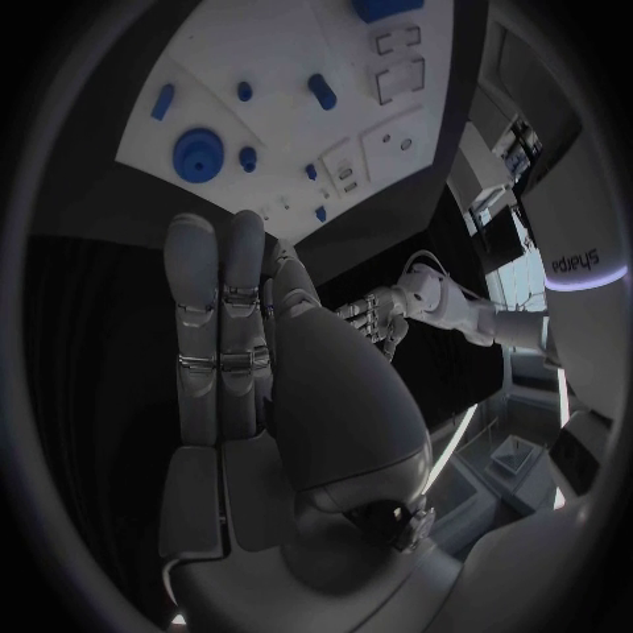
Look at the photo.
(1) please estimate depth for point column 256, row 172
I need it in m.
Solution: 0.209 metres
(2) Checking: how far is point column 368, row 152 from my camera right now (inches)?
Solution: 9.0 inches
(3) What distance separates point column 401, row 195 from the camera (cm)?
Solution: 38.0 centimetres
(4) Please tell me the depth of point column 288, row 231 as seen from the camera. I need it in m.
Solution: 0.372 metres
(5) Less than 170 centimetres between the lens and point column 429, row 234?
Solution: yes
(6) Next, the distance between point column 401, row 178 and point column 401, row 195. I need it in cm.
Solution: 7.7 centimetres
